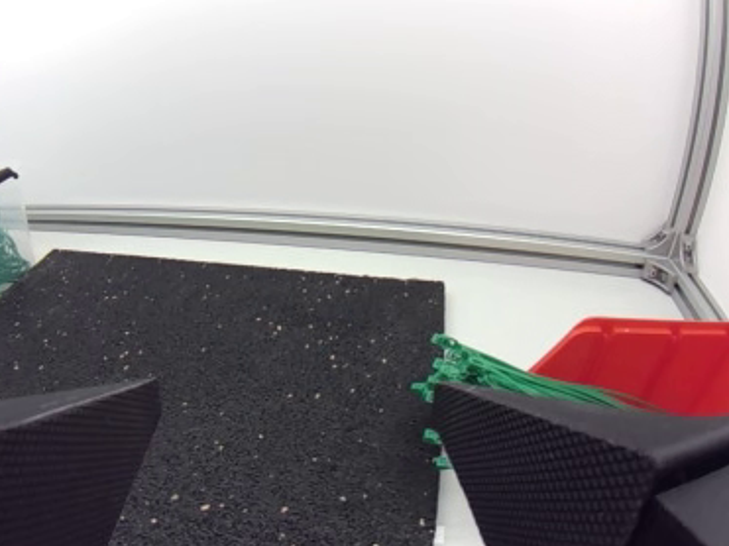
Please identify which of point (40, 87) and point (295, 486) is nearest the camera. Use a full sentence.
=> Comparing point (40, 87) with point (295, 486), the nearer to the camera is point (295, 486).
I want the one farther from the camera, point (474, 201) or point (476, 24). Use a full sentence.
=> Of point (474, 201) and point (476, 24), the one with the larger depth is point (474, 201).
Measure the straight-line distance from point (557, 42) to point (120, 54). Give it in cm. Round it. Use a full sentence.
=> Point (557, 42) and point (120, 54) are 62 cm apart.
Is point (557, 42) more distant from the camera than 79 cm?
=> No.
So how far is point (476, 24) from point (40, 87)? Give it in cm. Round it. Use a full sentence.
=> The estimated distance from point (40, 87) to point (476, 24) is 71 cm.
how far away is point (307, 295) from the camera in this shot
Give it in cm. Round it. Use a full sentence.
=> The estimated depth of point (307, 295) from the camera is 51 cm.
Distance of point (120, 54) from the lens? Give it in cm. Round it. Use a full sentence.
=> The camera is separated from point (120, 54) by 54 cm.
